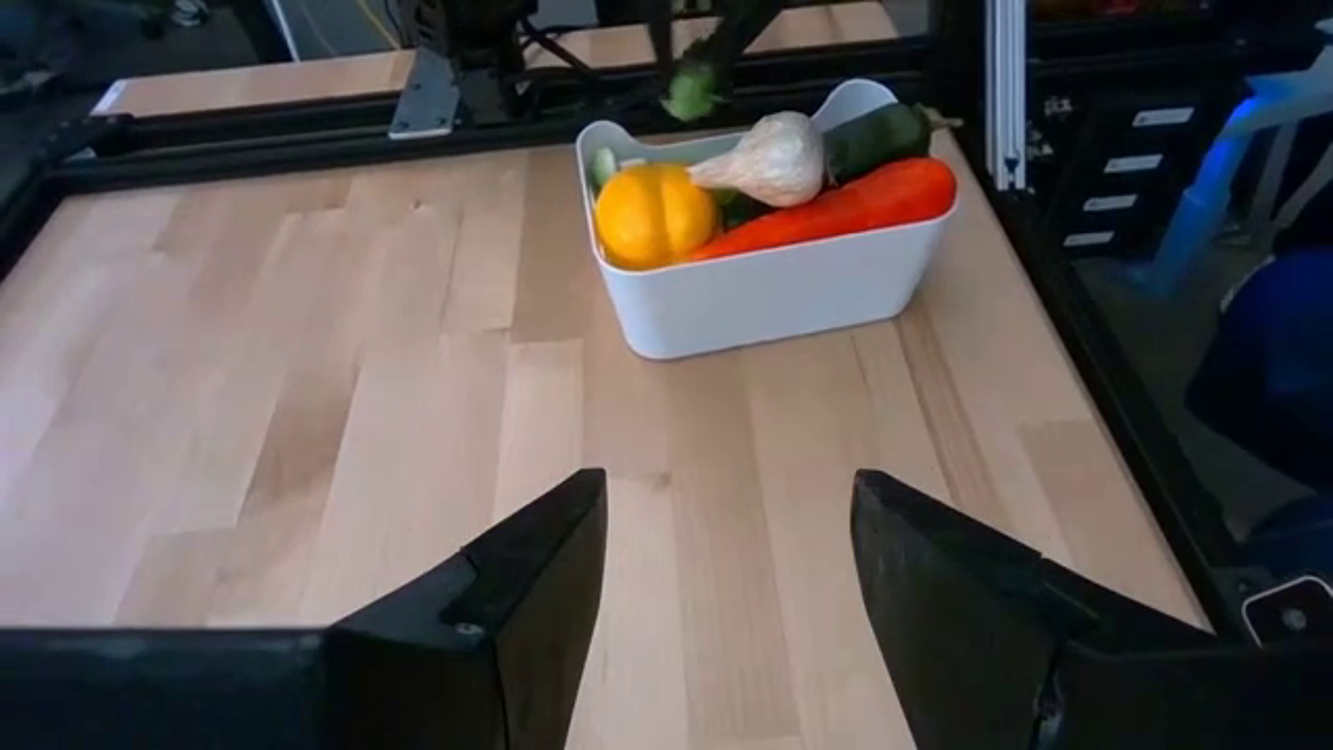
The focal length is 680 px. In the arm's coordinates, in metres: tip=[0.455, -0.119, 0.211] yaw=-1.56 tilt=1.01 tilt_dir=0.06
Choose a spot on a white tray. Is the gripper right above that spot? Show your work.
White tray: at (771, 292)
Where the gripper would land: (736, 746)
Offset right in the image: about 0.029 m
Offset up in the image: about 0.205 m
Image right, in the arm's axes = (cos(yaw), sin(yaw)) = (cos(-1.56), sin(-1.56)) = (0.011, -1.000)
Image up, in the arm's axes = (-sin(yaw), cos(yaw)) = (1.000, 0.011)
Move = offset right * image right + offset up * image up = 0.029 * (0.011, -1.000) + 0.205 * (1.000, 0.011) = (0.205, -0.027) m
Target = tip + move = (0.455, -0.119) + (0.205, -0.027) = (0.660, -0.146) m
Distance to move = sqrt(0.205^2 + (-0.027)^2) = 0.207 m
Lined up (within 0.02 m)? 0.207 >= 0.02, so no
